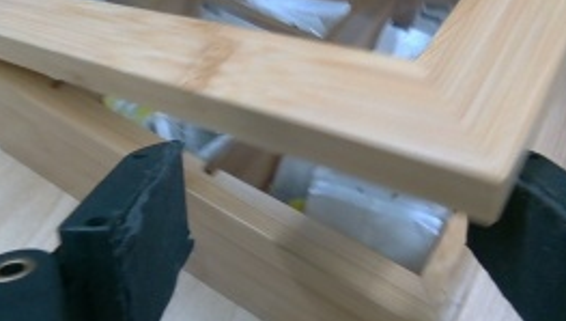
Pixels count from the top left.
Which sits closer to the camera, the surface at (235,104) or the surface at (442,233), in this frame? surface at (235,104)
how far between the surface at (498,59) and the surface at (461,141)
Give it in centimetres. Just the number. 2.5
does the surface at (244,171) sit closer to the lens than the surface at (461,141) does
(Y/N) N
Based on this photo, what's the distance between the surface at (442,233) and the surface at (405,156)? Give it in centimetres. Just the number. 5.9
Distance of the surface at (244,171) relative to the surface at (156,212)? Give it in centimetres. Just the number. 7.6
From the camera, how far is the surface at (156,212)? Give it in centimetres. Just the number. 8.5
